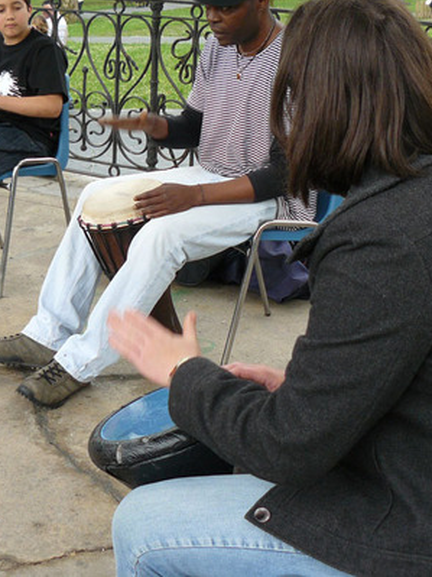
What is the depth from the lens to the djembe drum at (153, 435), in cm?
186.7
